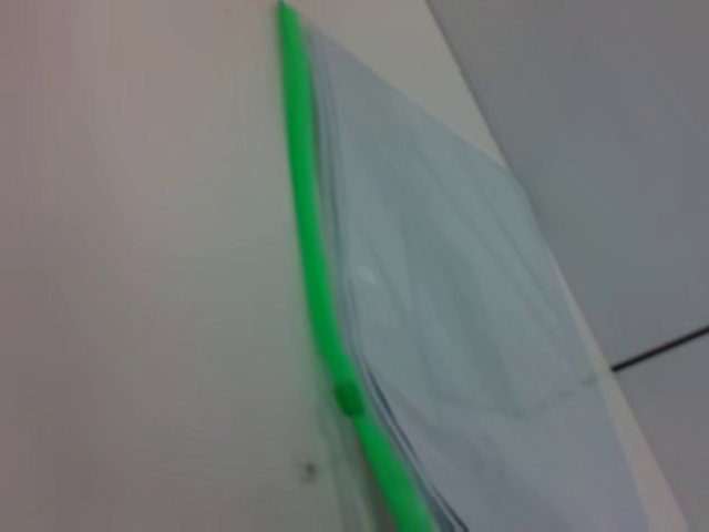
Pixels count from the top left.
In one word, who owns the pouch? Unknown
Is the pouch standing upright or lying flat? Lying flat
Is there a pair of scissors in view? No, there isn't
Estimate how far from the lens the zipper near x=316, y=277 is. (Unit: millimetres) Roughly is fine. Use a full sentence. The image puts the zipper near x=316, y=277 at a depth of 240 millimeters.
